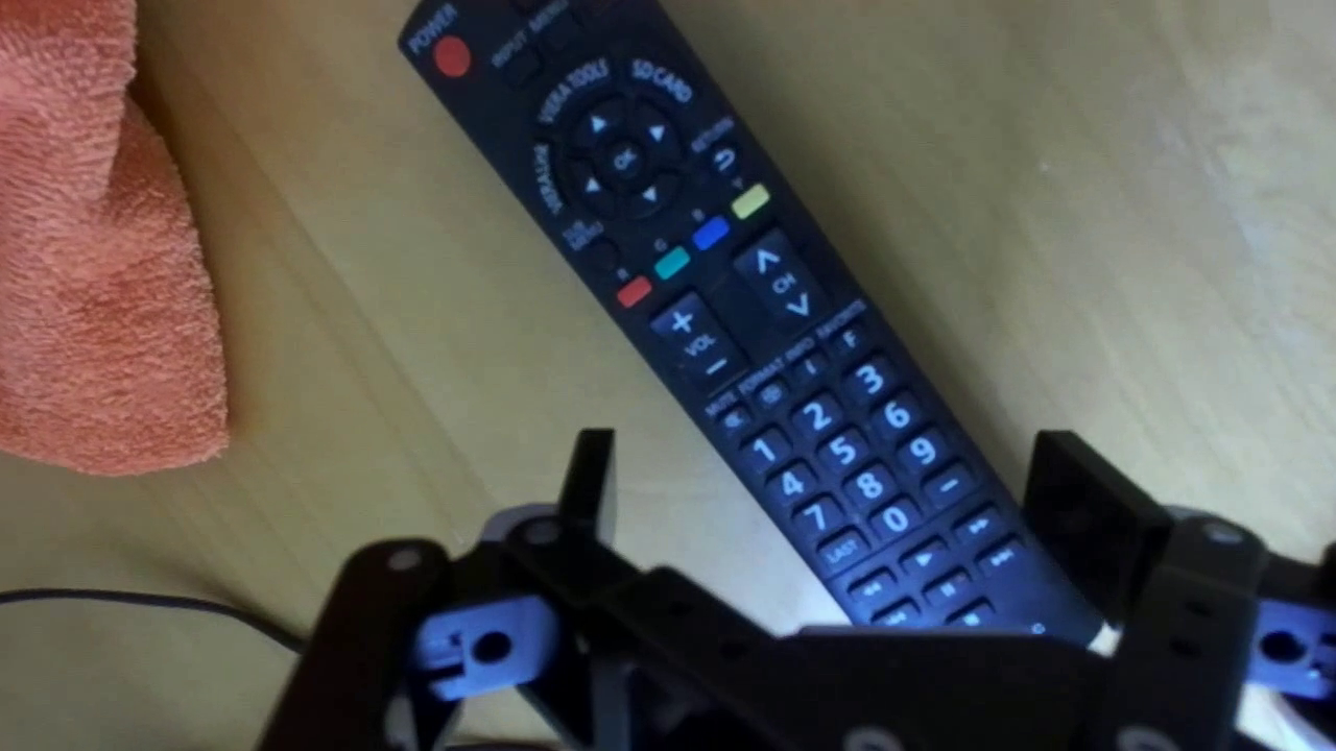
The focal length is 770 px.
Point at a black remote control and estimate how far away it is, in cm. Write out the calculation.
Pixel: (577, 90)
Edge pixels: (670, 389), (837, 257)
Size in pixels = √((837 - 670)² + (389 - 257)²) = 213 px
Physical size ≈ 4.8 cm
Distance from the camera = focal length · physical size / size in pixels = 770 · 4.8 / 213 = 17.4 cm
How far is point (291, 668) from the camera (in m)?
0.239
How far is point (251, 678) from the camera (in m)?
0.242
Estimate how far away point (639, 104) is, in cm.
16.0
